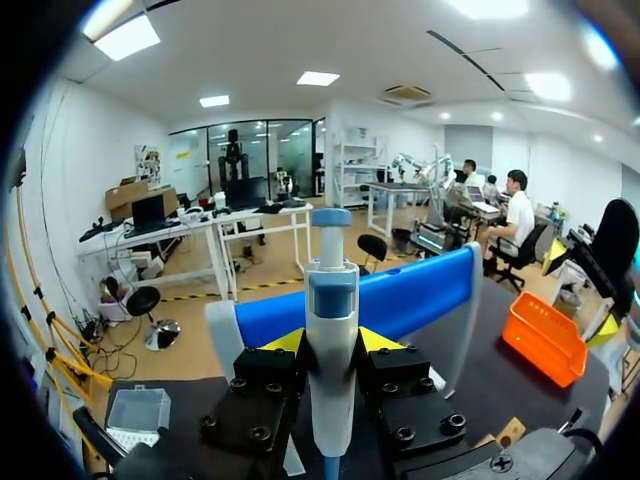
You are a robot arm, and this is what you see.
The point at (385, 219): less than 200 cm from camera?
No.
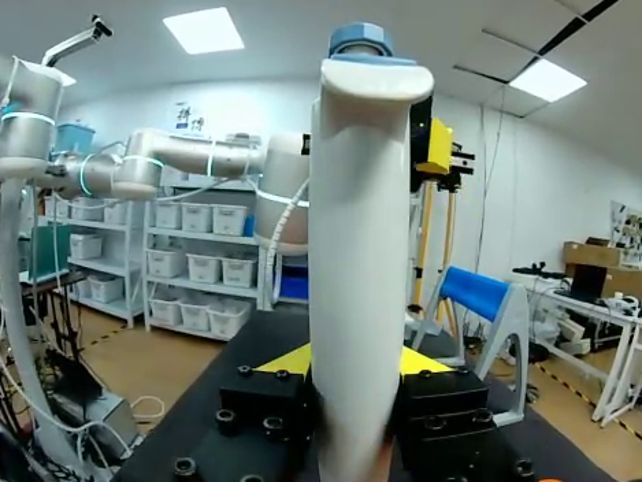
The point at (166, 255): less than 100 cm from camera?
No.
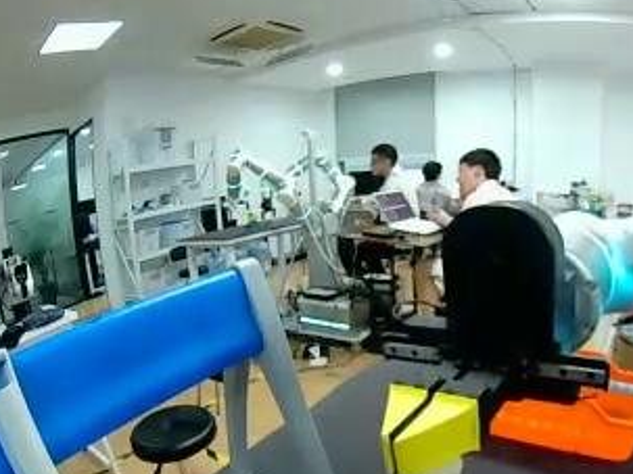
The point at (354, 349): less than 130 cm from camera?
No.
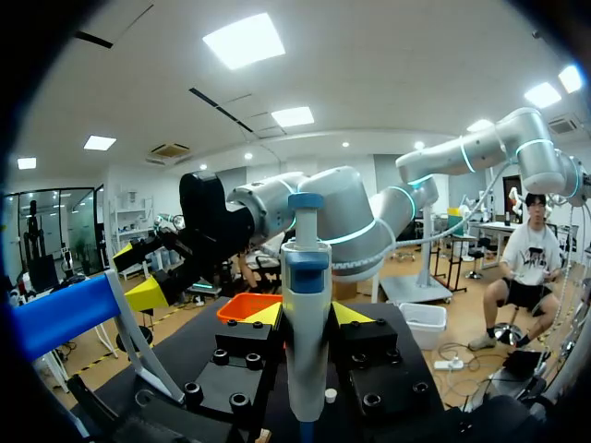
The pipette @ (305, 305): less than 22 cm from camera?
Yes.
